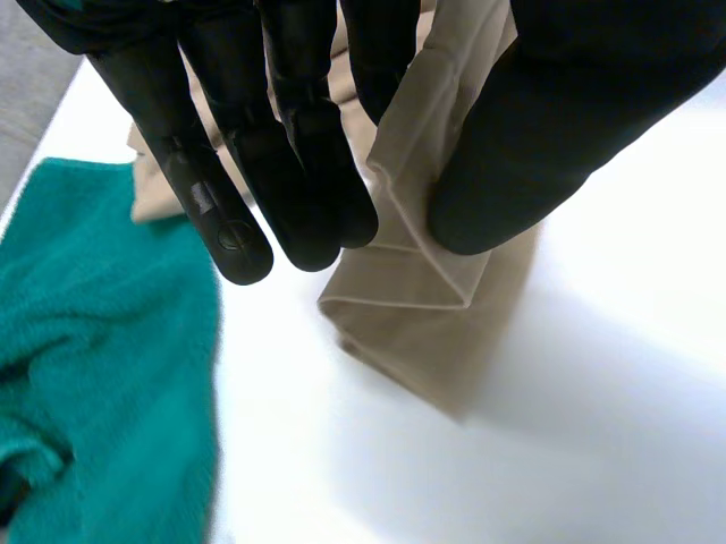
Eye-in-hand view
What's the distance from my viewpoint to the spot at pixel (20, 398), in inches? 11.4in
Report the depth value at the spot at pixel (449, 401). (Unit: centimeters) 20.0cm
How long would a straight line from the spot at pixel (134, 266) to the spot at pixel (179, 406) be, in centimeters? 11.9cm
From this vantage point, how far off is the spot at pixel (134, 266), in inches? 12.5in
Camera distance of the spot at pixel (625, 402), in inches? 6.9in
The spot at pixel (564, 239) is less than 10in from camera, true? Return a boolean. True
